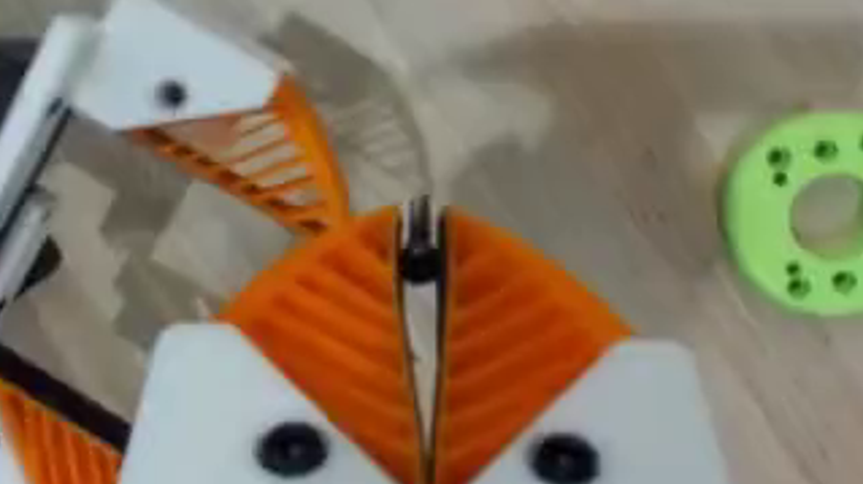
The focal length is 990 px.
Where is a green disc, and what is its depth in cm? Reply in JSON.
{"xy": [840, 274], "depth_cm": 43.6}
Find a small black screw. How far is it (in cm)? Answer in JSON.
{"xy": [304, 444], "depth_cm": 12.8}
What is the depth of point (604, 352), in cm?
14.1
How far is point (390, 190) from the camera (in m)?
0.465
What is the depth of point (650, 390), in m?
0.132
